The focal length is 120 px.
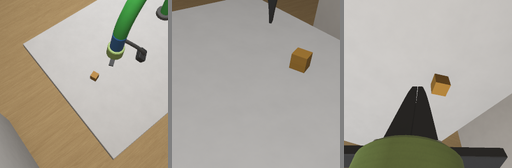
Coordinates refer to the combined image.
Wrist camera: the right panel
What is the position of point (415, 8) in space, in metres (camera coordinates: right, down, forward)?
(-0.019, -0.120, 0.174)

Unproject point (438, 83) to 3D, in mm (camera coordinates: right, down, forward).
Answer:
(20, -3, 229)

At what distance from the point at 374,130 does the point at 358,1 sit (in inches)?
13.32

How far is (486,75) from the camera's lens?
0.26 meters

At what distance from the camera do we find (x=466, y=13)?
182mm

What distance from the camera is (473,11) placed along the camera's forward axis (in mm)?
180

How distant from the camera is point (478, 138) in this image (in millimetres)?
699

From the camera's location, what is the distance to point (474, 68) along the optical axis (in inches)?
9.70

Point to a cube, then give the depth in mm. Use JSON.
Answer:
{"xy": [440, 85], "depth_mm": 231}

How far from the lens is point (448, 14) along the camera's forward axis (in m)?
0.18

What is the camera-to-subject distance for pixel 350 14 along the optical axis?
176 mm

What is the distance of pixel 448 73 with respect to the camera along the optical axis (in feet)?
0.83
